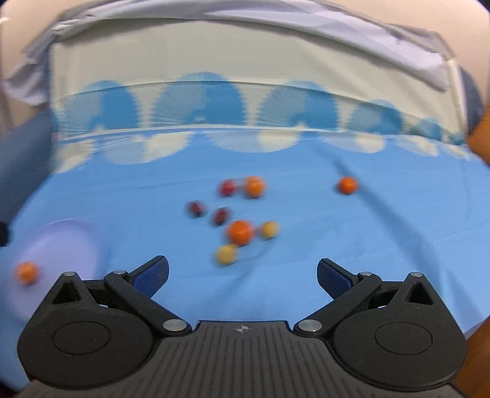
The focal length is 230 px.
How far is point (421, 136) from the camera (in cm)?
68.0
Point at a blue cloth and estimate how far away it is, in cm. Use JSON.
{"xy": [417, 213], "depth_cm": 36.0}
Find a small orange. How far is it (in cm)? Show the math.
Pixel: (240, 231)
Opposite edges: (229, 226), (252, 238)
Size in pixels = √((252 − 229)² + (238 − 226)²) = 26 px
Physical size ≈ 3.5 cm
Depth = focal length × physical size / size in pixels = 230 × 3.5 / 26 = 31.0 cm
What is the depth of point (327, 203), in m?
0.389
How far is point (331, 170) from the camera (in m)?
0.474
